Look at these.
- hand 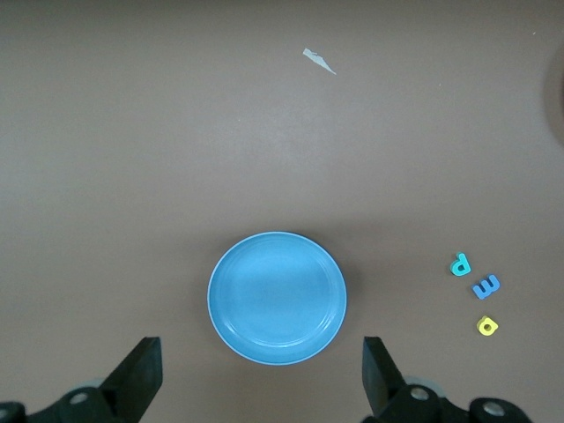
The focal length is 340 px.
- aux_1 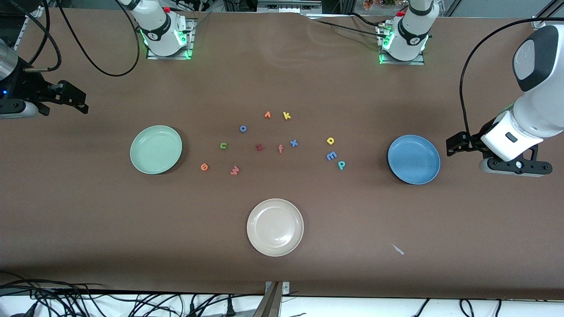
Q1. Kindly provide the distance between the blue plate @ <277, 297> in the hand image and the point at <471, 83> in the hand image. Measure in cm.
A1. Approx. 41 centimetres.

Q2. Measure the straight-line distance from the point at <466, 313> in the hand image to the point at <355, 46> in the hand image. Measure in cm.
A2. Approx. 42 centimetres.

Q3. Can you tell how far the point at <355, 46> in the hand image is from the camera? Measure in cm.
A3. Approx. 46 centimetres.

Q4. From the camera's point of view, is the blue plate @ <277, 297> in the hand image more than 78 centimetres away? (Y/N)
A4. N.

